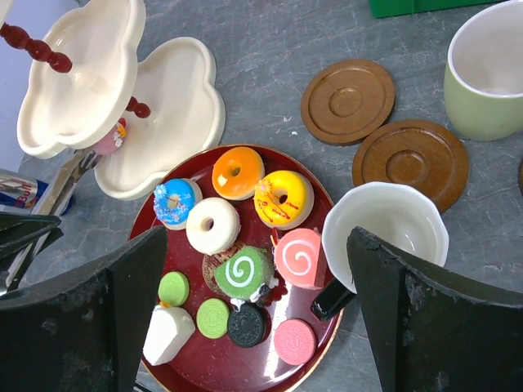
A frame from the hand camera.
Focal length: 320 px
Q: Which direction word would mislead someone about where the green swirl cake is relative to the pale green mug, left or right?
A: right
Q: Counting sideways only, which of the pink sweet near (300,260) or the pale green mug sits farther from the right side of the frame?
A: the pink sweet
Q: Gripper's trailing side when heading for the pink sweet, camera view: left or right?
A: left
